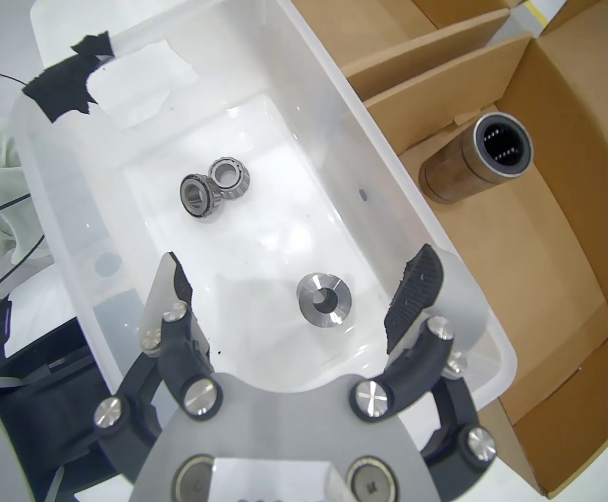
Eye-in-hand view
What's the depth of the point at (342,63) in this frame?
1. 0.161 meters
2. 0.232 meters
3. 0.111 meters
2

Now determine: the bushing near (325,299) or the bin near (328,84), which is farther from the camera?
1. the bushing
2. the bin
1

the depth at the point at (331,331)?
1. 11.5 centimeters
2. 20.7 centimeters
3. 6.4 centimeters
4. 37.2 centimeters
2

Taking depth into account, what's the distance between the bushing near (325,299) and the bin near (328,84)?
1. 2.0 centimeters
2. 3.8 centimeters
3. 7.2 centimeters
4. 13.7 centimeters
4

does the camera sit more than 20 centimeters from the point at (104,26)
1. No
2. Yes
2

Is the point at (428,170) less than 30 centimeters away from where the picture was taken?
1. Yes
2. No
1

